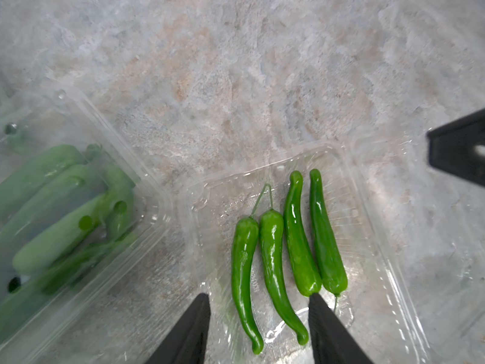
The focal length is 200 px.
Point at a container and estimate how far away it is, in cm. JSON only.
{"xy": [48, 118], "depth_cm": 19.4}
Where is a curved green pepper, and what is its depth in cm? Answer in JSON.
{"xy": [331, 268], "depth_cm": 17.4}
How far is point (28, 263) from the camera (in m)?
0.14
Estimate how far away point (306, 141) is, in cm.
20.7
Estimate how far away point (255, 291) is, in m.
0.19
